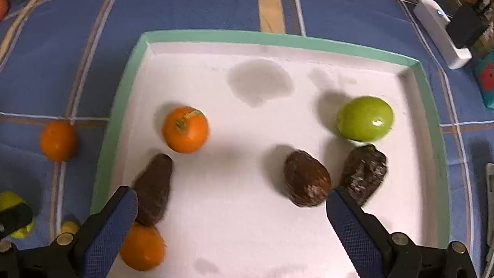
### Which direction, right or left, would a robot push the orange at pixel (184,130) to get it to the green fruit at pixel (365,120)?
right

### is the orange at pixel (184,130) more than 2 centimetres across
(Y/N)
Y

